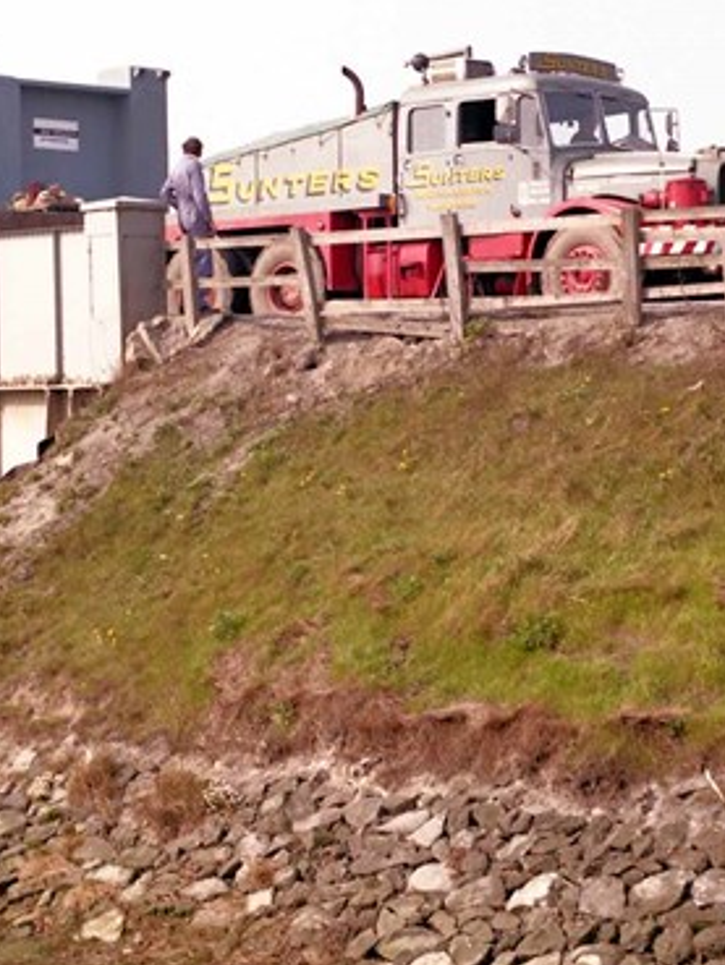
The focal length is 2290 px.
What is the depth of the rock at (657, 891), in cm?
1453.9
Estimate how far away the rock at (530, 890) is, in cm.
1516.0
